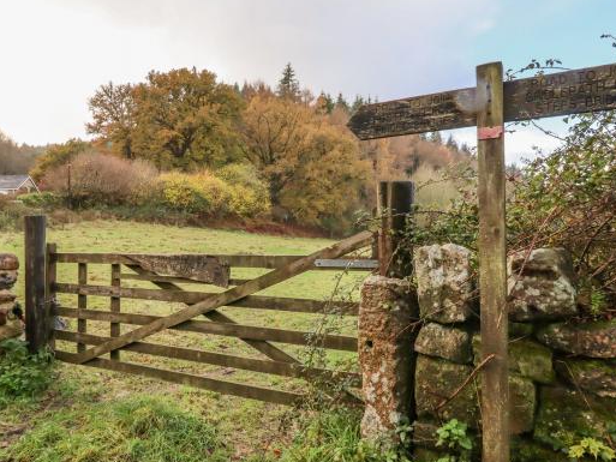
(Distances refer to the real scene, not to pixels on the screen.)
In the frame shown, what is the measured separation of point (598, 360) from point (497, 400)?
58 cm

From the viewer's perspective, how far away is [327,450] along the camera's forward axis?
9.08 ft

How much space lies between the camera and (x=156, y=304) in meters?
8.60

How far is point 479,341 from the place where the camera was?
8.40 ft

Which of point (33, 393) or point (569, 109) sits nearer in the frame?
point (569, 109)

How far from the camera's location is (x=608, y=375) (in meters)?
2.39

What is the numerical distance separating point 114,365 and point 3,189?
4908 centimetres

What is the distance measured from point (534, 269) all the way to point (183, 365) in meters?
4.44

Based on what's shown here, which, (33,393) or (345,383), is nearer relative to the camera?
(345,383)

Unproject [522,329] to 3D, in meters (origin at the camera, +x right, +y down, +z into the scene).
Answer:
(1.22, 0.56, 2.58)

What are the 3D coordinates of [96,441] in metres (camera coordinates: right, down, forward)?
(-1.72, 1.70, 3.48)

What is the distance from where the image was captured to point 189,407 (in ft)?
13.8

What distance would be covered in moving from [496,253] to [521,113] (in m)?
0.76

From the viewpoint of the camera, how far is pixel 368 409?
283 centimetres

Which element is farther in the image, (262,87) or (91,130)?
(262,87)

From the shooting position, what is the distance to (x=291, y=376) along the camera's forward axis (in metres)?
3.46

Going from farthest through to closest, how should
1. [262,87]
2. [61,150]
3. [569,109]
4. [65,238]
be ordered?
[262,87] → [61,150] → [65,238] → [569,109]

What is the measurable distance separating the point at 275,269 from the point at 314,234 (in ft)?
106

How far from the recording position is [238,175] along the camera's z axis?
31253 mm

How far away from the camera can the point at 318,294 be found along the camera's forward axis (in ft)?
33.3

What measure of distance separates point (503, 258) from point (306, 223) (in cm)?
3365

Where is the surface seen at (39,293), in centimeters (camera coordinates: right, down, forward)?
(-301, 70, 473)

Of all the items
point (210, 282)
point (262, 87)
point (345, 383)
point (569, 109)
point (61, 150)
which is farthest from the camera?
point (262, 87)
